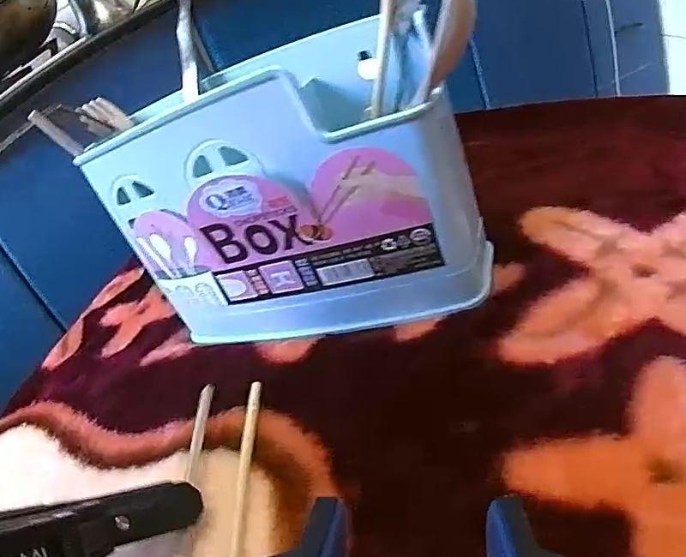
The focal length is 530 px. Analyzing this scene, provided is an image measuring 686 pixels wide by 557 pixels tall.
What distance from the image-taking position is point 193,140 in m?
0.229

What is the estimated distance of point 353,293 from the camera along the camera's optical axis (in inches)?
10.45

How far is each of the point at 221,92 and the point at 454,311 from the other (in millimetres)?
150

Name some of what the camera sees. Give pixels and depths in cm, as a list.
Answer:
- table cover [669,384]: 16.6 cm

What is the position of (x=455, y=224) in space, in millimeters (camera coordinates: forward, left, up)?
(238, -51, 26)

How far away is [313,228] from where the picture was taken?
0.801 ft

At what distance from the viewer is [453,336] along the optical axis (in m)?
0.238

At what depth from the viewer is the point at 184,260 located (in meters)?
0.280

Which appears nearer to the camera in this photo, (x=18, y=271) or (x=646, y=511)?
(x=646, y=511)

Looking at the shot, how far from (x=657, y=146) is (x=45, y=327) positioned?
2.526ft

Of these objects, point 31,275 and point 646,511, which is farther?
point 31,275

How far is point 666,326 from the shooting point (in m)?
0.192

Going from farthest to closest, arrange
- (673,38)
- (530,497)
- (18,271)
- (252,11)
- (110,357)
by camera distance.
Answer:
(673,38) > (252,11) > (18,271) > (110,357) > (530,497)

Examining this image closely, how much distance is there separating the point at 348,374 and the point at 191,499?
0.091 meters

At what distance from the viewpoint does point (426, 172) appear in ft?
0.724

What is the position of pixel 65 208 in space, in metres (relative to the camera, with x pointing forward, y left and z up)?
(0.662, 0.388, 0.112)

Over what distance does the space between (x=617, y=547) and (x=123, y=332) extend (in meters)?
0.366

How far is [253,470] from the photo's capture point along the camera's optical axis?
0.211 metres
